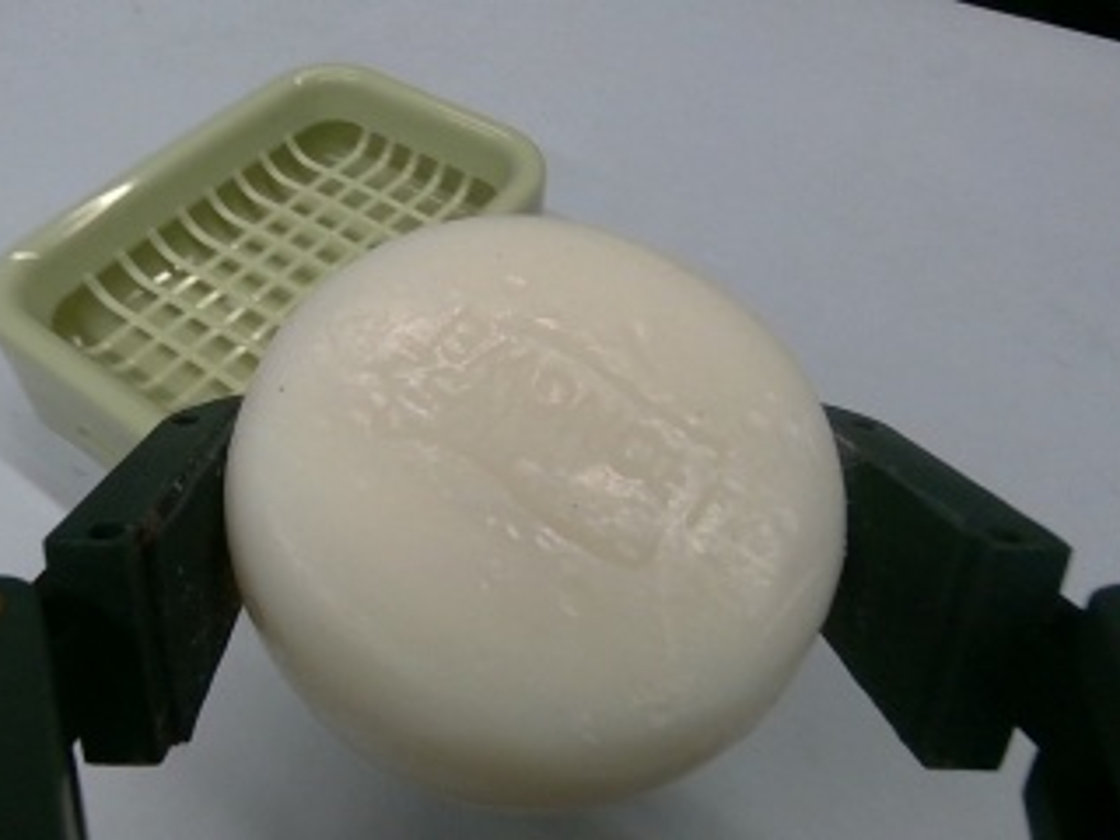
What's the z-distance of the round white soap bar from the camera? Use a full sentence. Looking through the camera, the round white soap bar is about 2.8 inches away.
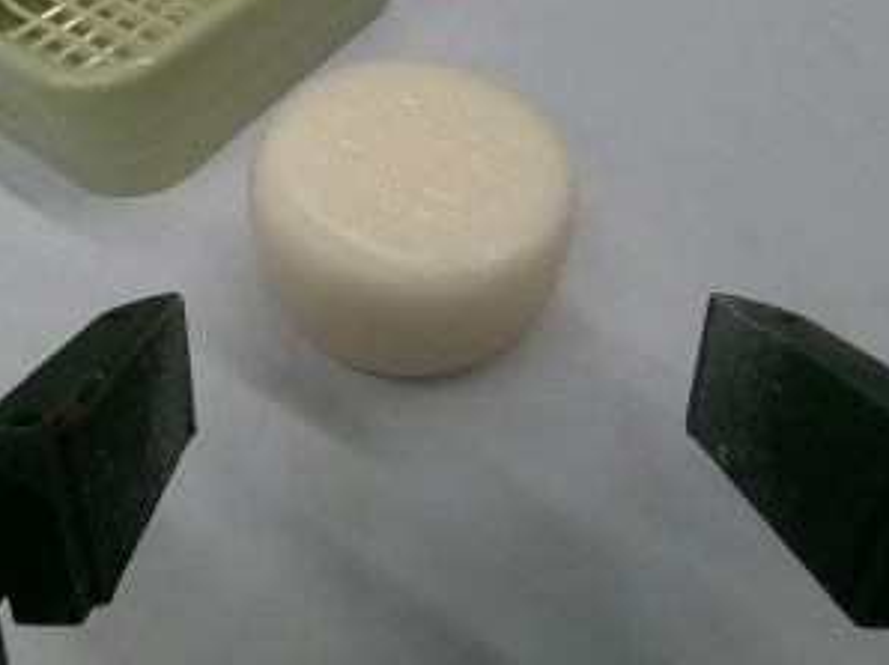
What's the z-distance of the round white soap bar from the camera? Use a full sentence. Looking through the camera, the round white soap bar is about 4.7 inches away.
